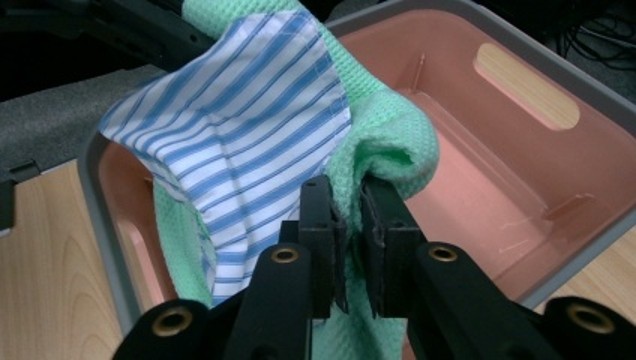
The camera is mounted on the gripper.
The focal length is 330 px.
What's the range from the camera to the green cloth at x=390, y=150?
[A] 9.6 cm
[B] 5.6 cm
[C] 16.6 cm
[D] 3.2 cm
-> [A]
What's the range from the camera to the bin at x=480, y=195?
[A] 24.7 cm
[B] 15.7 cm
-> [A]
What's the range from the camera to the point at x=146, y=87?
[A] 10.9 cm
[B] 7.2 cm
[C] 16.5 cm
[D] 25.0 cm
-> [A]
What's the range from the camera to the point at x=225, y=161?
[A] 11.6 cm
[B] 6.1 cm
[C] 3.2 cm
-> [A]
